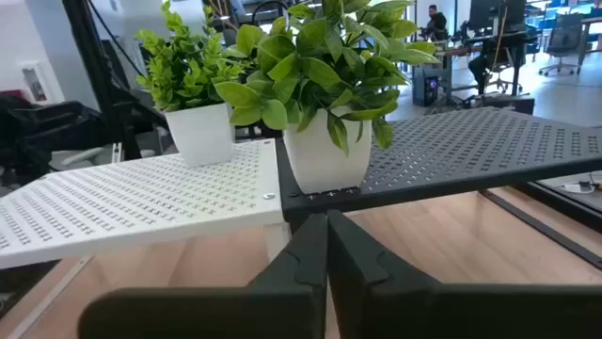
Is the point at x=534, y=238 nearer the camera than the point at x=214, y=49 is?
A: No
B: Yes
A
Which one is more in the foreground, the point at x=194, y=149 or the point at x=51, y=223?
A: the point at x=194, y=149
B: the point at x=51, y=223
B
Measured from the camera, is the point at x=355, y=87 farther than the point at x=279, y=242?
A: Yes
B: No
B
